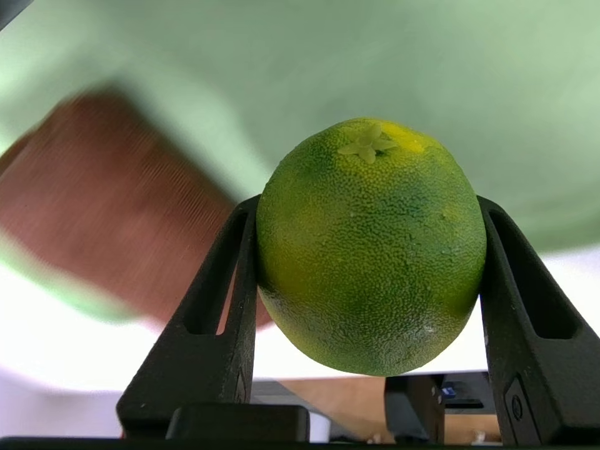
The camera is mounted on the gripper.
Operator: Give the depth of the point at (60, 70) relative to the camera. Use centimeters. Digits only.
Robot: 17.8
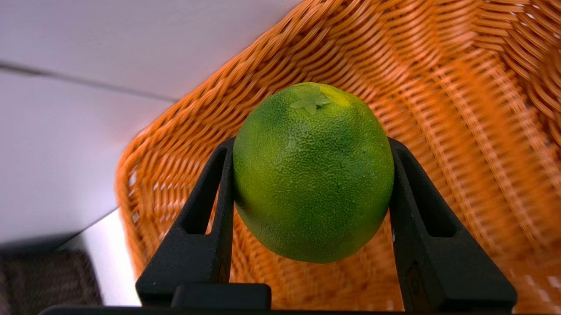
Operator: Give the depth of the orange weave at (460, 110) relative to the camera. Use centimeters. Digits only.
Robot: 17.1
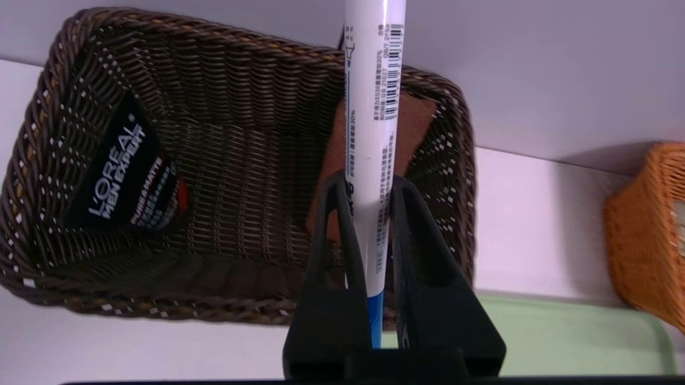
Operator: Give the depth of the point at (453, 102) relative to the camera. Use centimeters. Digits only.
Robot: 28.3
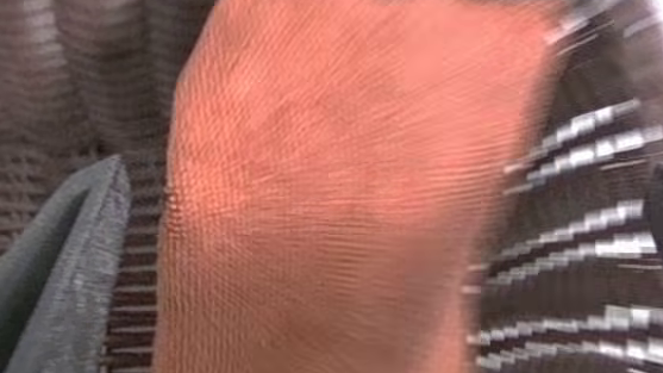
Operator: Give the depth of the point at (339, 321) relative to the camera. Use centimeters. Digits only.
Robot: 15.4
